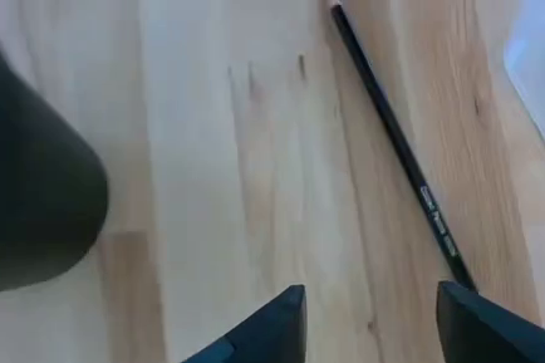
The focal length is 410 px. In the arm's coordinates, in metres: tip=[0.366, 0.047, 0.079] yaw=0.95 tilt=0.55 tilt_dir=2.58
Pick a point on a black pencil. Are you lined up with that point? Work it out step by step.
Black pencil: pixel (376, 93)
Spot straight below the gripper: (359, 306)
Gap right in the picture ~ 0.011 m
Gap up in the picture ~ 0.111 m
Picture right, in the arm's axes = (cos(yaw), sin(yaw)) = (cos(0.95), sin(0.95)) = (0.582, 0.813)
Picture up, in the arm's axes = (-sin(yaw), cos(yaw)) = (-0.813, 0.582)
Move = gap right * picture right + gap up * picture up = 0.011 * (0.582, 0.813) + 0.111 * (-0.813, 0.582) = (-0.084, 0.074) m
Target = tip + move = (0.366, 0.047) + (-0.084, 0.074) = (0.282, 0.121) m
Distance to move = sqrt((-0.084)**2 + 0.074**2) = 0.112 m
Lined up (within 0.02 m)? 0.112 >= 0.02, so no
